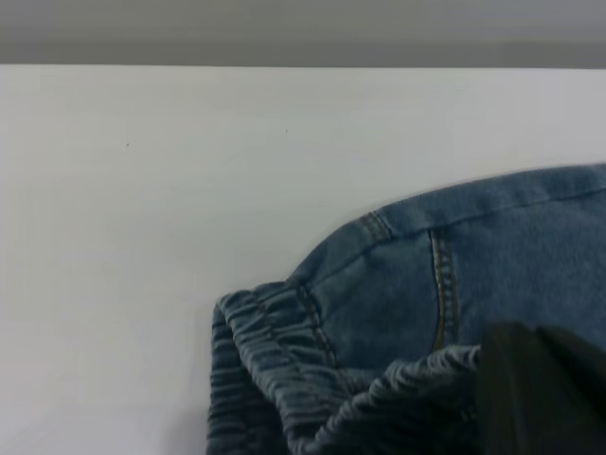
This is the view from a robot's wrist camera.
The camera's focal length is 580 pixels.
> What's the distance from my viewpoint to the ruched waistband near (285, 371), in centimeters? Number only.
27.2
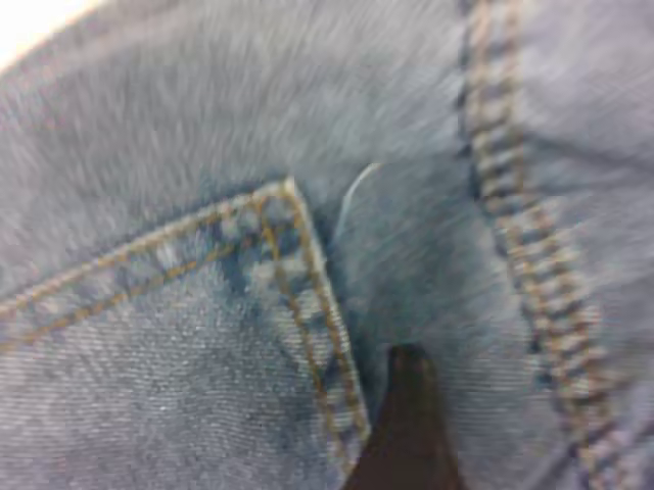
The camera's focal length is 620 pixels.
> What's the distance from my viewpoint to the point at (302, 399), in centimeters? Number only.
12.4
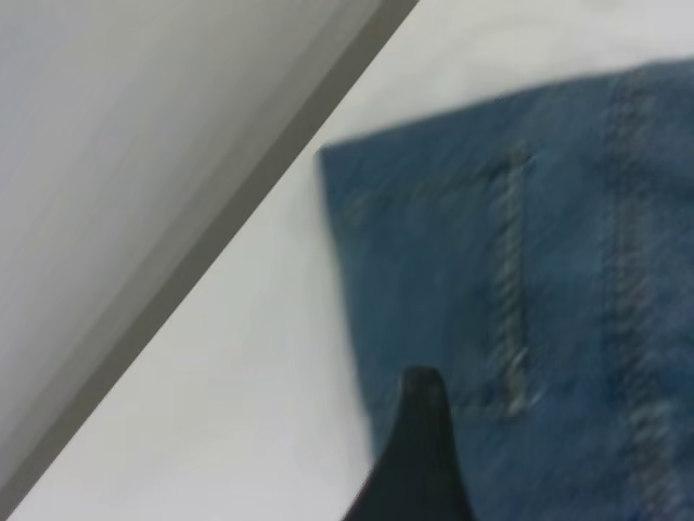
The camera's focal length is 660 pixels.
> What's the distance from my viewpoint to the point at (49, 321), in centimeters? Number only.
42.3
